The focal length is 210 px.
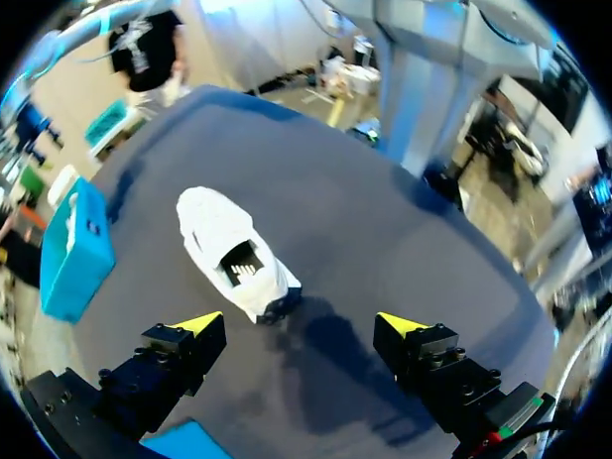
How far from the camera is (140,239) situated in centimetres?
38.2

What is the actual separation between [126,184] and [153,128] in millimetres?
326

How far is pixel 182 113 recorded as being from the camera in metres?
0.64

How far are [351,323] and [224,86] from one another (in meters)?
2.39

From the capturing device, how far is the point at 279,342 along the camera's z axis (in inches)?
10.93

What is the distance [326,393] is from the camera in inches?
9.28

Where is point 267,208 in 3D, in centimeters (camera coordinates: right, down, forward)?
(-7.2, -3.9, 38.7)

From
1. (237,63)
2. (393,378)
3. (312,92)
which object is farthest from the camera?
(312,92)

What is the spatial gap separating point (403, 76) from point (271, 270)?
667 millimetres

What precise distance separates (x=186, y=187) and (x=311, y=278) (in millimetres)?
360

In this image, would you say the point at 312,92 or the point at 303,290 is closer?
the point at 303,290

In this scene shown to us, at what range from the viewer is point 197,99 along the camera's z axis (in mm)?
680

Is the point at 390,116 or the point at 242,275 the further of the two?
the point at 390,116

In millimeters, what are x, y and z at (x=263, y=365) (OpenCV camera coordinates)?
(-63, 202, 261)

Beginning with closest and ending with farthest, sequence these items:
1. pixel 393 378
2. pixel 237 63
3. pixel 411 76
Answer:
pixel 393 378
pixel 411 76
pixel 237 63

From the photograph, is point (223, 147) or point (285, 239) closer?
point (285, 239)

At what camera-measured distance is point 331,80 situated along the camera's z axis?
1.83m

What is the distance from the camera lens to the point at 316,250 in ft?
1.12

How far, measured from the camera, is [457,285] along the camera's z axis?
11.43 inches

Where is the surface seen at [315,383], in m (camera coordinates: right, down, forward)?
(0.016, 0.222, 0.244)

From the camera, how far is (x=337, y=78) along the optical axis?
1789 millimetres

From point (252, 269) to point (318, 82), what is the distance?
234.7 centimetres

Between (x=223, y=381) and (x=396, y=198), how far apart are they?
0.45 metres
